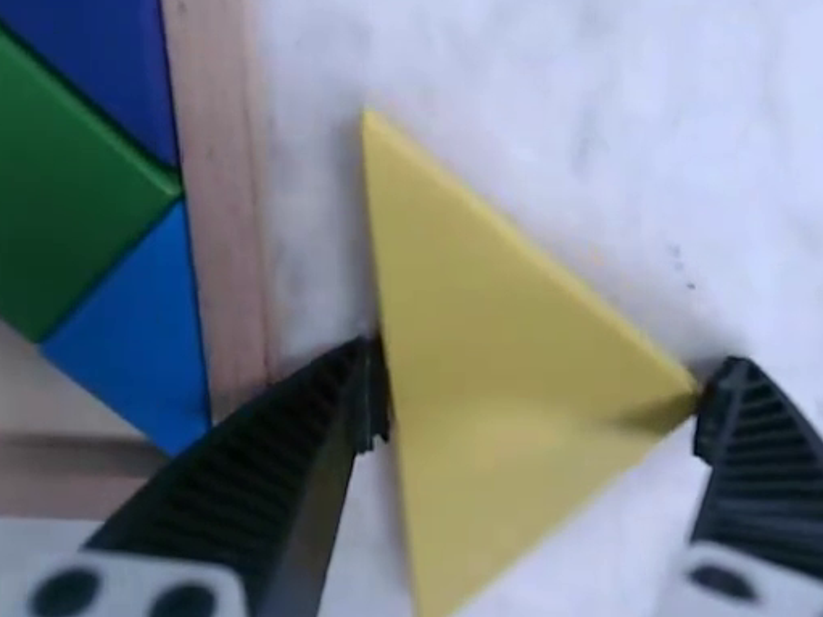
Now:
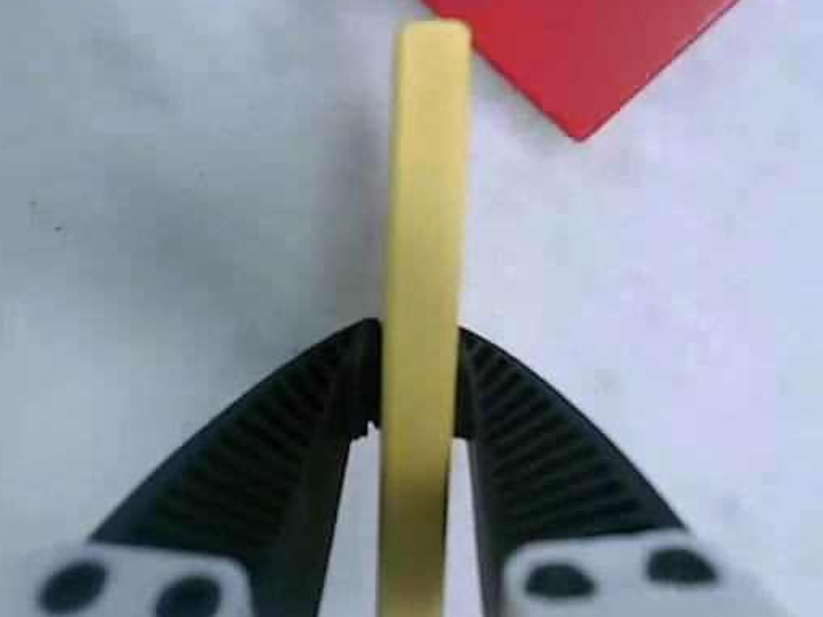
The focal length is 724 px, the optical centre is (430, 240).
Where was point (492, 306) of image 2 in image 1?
out of view
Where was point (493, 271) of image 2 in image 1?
out of view
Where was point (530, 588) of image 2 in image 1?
on the gripper
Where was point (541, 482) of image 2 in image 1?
on the gripper
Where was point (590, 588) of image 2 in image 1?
on the gripper
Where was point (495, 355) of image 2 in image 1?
on the gripper
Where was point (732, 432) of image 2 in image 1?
out of view
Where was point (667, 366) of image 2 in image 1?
out of view
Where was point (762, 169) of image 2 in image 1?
out of view
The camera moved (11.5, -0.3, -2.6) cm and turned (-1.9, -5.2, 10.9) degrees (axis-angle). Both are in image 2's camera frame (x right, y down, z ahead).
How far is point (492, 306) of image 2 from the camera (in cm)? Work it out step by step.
Same point in image 1: out of view, so can't triangulate
Estimated depth ~ 13.2 cm
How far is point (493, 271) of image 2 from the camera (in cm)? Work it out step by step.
Same point in image 1: out of view, so can't triangulate
Estimated depth ~ 12.9 cm
